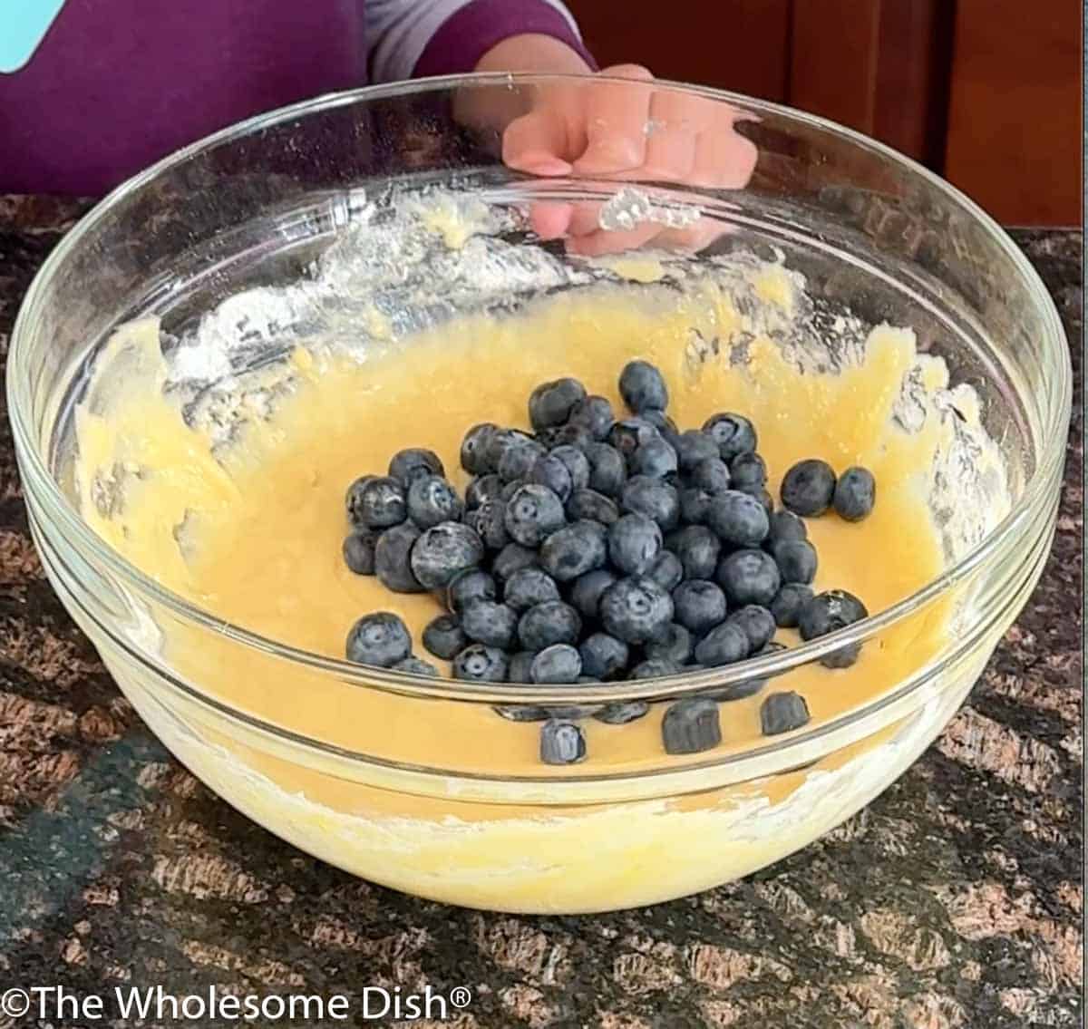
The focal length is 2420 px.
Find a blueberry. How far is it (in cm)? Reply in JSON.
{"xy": [832, 621], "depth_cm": 61.0}
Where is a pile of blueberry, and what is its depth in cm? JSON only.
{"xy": [605, 557], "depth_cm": 62.9}
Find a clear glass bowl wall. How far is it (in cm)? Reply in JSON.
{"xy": [548, 809], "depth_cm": 54.5}
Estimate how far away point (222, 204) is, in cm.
71.5
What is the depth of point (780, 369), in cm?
72.6
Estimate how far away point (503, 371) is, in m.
0.737
